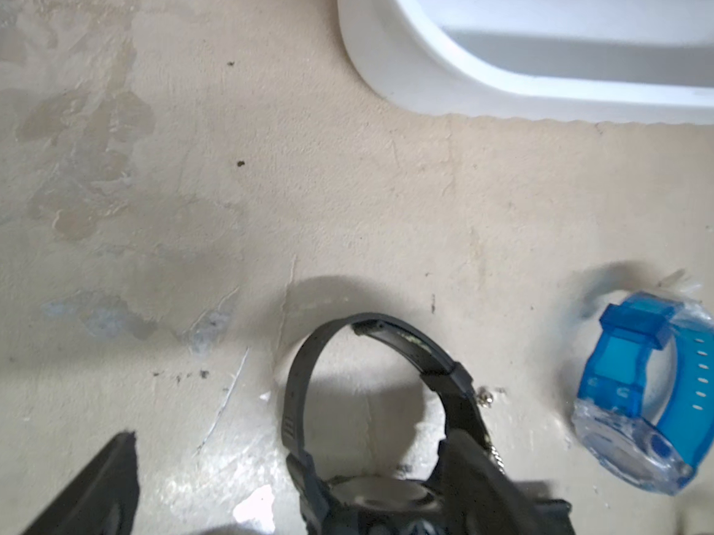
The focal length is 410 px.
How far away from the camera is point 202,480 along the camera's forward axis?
16.0 centimetres

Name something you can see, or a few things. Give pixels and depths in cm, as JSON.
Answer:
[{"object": "black watch", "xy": [366, 523], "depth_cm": 13.9}]

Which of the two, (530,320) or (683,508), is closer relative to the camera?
(530,320)

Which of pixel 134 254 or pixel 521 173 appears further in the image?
pixel 521 173

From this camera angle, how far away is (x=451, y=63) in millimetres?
114

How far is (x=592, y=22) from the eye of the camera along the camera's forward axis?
20.9cm

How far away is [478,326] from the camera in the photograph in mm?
198

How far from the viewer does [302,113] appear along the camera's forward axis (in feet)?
0.540

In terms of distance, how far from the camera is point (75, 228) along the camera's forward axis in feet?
0.452

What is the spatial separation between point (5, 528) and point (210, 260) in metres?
0.112

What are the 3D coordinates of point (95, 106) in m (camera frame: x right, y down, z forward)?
(-0.098, -0.057, 0.137)

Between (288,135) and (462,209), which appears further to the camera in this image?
(462,209)

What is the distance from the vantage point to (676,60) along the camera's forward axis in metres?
0.227

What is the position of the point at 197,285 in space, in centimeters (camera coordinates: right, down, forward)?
(-6.3, 0.6, 15.4)

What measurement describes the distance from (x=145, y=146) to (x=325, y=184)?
7.3cm

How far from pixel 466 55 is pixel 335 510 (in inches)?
5.28

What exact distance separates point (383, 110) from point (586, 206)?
0.109 m

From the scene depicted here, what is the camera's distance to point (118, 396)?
5.81 inches
